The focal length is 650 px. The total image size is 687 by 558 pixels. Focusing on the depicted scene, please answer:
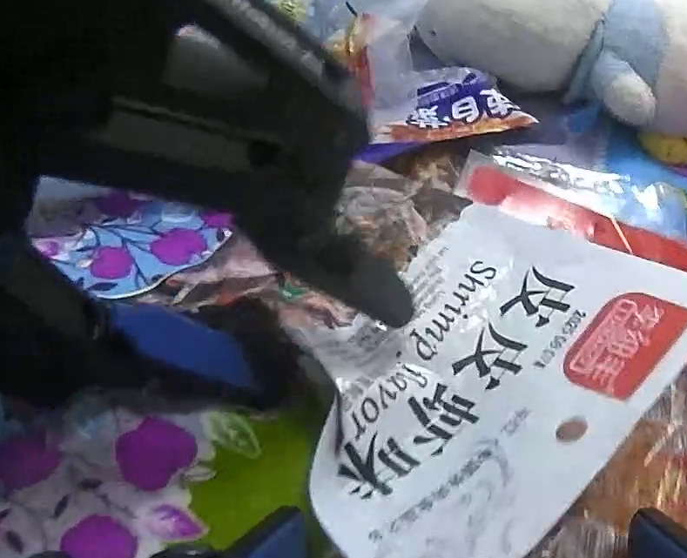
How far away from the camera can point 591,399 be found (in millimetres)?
148

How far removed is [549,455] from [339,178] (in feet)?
0.27

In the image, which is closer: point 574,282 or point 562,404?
point 562,404

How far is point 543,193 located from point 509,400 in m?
0.10

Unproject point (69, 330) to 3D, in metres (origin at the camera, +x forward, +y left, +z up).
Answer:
(0.155, 0.071, -0.011)

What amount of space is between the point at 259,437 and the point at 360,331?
4.4 cm

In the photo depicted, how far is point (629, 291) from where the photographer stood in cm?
17.1

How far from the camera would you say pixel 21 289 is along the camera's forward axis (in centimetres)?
14.1

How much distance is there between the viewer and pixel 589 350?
0.16 meters

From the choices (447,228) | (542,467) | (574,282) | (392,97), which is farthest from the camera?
(392,97)

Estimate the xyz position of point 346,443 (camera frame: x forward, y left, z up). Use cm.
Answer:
(16.7, 0.0, -4.3)

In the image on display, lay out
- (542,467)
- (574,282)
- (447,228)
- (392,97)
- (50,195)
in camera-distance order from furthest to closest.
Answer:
(392,97) > (50,195) > (447,228) > (574,282) > (542,467)

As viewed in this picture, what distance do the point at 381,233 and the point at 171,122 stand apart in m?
0.11

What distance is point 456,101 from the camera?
1.093ft

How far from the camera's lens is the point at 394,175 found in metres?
0.25

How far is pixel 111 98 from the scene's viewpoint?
0.387 feet

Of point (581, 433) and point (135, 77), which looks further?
point (581, 433)

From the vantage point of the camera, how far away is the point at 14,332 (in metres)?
0.15

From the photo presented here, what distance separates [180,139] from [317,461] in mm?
89

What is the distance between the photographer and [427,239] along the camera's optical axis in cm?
22.2

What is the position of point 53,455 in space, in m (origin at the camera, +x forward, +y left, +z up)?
(0.165, 0.084, -0.046)

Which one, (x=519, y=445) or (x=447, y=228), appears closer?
(x=519, y=445)

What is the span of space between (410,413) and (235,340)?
56mm
